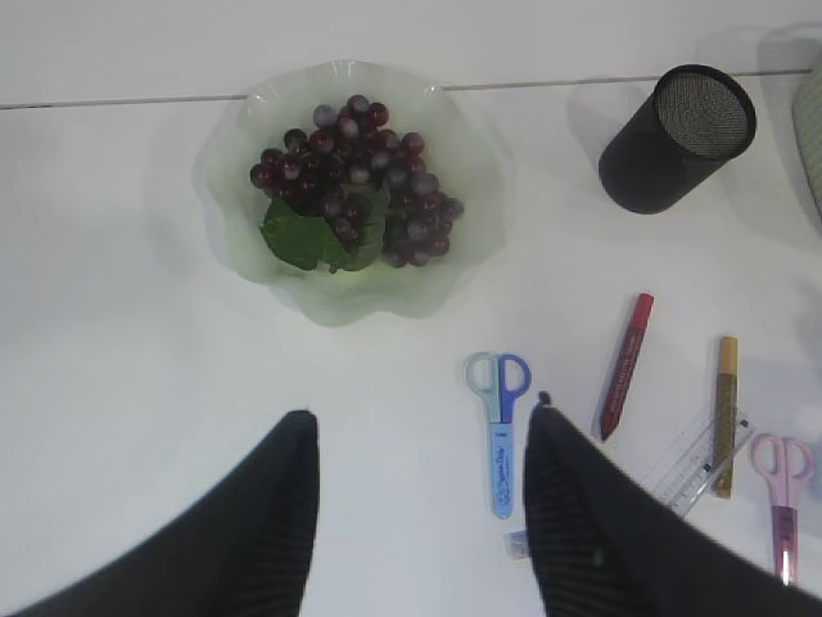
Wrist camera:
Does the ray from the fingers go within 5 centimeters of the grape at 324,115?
no
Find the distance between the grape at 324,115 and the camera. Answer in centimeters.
The depth is 47.6 centimeters.
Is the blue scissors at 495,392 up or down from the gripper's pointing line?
It's down.
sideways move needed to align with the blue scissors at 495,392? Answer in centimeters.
I'd say 6.1 centimeters to the right.
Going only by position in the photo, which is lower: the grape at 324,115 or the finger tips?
The finger tips are lower in the photo.
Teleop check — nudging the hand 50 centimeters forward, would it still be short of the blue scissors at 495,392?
no
